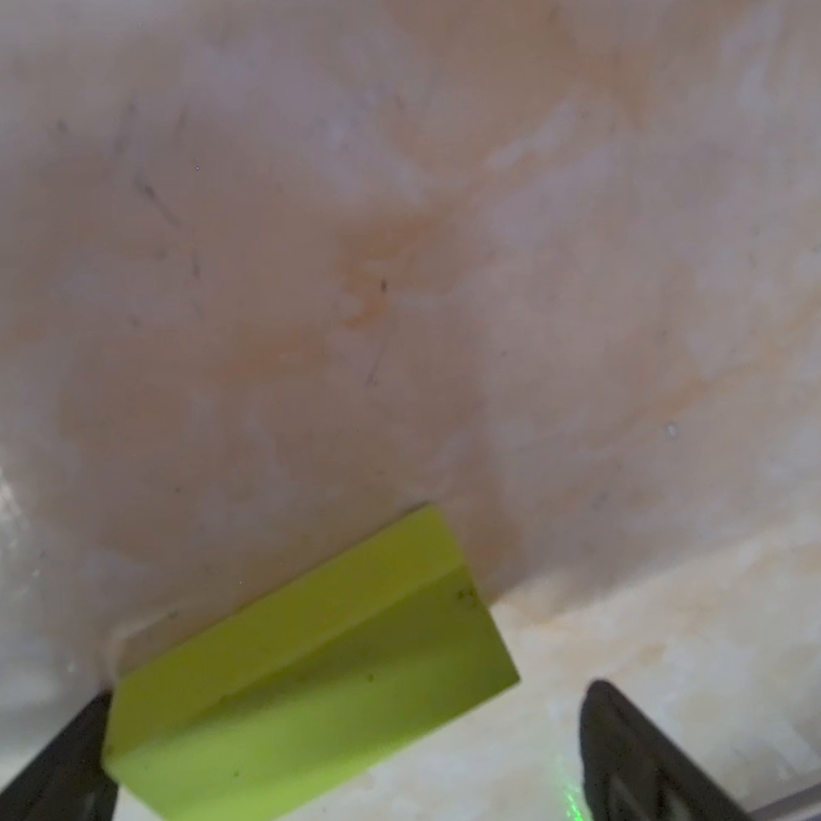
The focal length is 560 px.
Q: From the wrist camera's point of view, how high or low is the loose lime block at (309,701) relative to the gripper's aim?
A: up: 0.4 inches
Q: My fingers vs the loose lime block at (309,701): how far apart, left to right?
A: left: 0.2 inches
